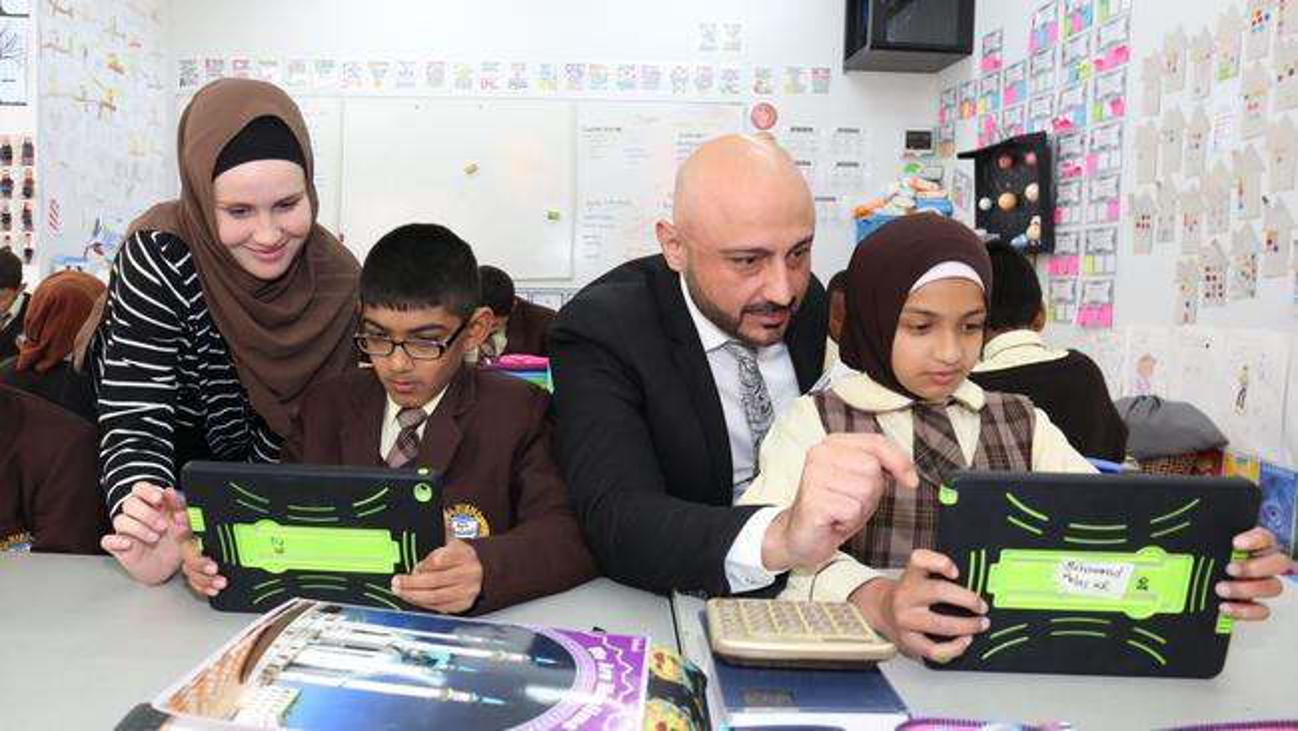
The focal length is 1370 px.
distance camera point (x=604, y=326)
Roughly is fine. Say it as you would aloud.
Answer:
One hundred fifty-seven centimetres
Straight-line distance, point (x=162, y=524) to point (x=877, y=370)? Roughly is fine. Say it as you would aloud.
Answer:
Seventy-seven centimetres
Please tell me the depth of the black-framed glasses located at (x=406, y=344) as seen from the camera. Roughly is fine. Say it as you would aloud.
Answer:
One hundred fifty-six centimetres
Quick one: the woman wearing brown hijab located at (x=214, y=316) or the green rubber tablet case located at (x=1097, y=568), which is farther out from the camera?
Answer:
The woman wearing brown hijab
Could you estimate how far the boy with glasses located at (x=444, y=432) is from the camera? Roughly is fine. Say it as you would aloud.
Answer:
One hundred fifty-three centimetres
How far does the camera sit from point (x=877, y=370)? Roughly is fine. Say it as you would aloud.
Answer:
One hundred fifty-three centimetres
Of point (x=156, y=250) and point (x=162, y=524), which has the smaller depth?
Answer:
Point (x=162, y=524)
